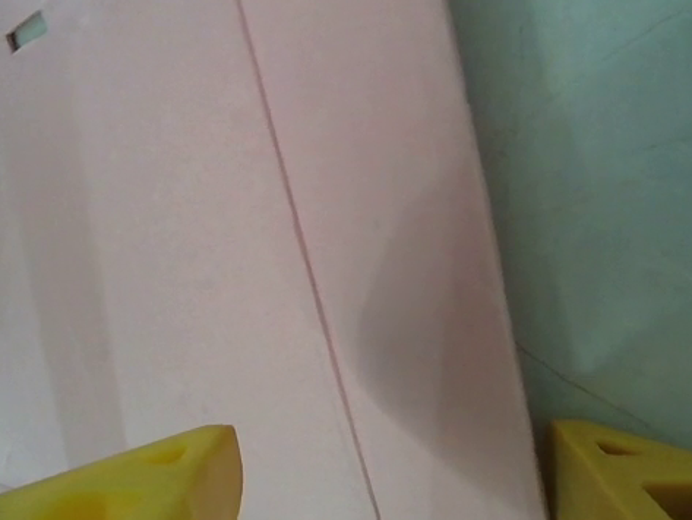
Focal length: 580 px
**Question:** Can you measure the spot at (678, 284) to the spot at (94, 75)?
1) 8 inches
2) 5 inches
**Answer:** 2)

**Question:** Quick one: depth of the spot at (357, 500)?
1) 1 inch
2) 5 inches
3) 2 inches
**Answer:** 2)

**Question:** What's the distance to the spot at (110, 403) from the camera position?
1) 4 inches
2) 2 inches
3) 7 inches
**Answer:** 3)

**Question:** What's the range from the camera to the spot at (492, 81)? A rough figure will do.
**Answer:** 3 inches.

